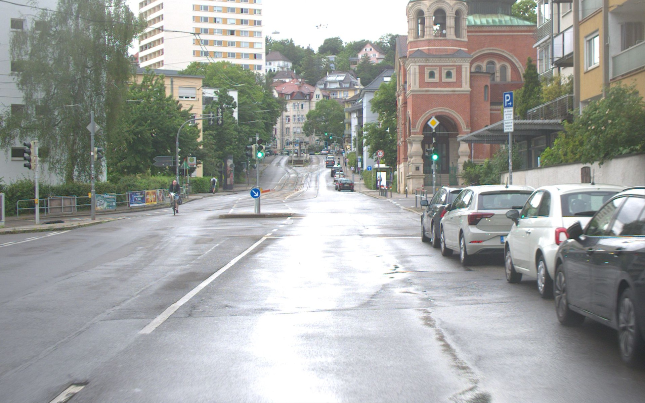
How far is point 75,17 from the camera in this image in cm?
7158

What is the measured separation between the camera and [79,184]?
66915 mm

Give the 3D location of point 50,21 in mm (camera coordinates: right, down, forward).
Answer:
(-17654, -11447, 75371)

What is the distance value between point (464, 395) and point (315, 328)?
4251 mm

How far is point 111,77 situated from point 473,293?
55.6 meters

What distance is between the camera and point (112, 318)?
45.1 feet

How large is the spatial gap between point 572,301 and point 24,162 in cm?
6565

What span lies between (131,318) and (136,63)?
189ft

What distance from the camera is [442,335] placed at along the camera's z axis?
12648mm

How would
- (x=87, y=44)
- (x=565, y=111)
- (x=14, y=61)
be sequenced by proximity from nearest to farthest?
(x=565, y=111) < (x=87, y=44) < (x=14, y=61)

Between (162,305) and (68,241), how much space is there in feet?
57.2

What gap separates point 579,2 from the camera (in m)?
50.9

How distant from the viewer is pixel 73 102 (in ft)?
221

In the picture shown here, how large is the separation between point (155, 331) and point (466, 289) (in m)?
6.07

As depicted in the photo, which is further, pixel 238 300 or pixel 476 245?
pixel 476 245

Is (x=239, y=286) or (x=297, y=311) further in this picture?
(x=239, y=286)

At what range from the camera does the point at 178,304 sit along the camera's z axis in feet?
50.3

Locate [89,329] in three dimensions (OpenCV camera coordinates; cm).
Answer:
(-258, 147, 1290)

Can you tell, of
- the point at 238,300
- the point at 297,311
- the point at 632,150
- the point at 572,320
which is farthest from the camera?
the point at 632,150

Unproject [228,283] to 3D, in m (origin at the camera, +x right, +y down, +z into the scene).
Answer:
(-1.47, 1.38, 18.46)

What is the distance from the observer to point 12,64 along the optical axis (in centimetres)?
7370

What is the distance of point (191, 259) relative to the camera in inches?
947

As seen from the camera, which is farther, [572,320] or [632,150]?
[632,150]
